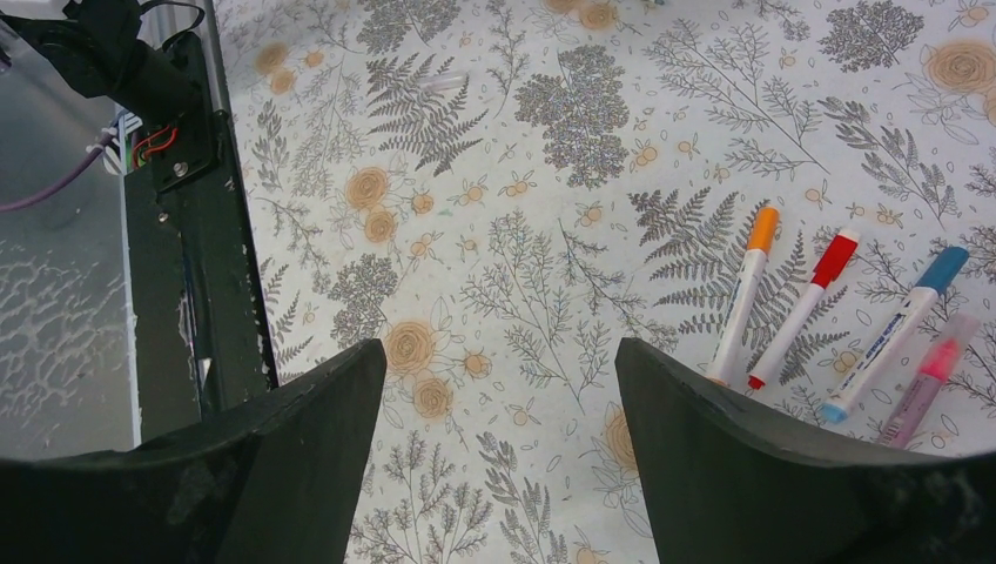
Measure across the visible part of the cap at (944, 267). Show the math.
Real size ≈ 2.9 cm
Endpoints: (930, 287), (960, 247)
Size in the image = √((960 − 930)² + (287 − 247)²) = 50 px
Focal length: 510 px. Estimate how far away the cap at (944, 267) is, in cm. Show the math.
Depth = focal length × real size / size in the image = 510 × 2.9 / 50 = 29.6 cm
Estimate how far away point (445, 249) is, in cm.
38.6
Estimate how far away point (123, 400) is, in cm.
42.2
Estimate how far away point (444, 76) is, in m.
0.443
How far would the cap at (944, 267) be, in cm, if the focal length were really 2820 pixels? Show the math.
Depth = focal length × real size / size in the image = 2820 × 2.9 / 50 = 163.6 cm
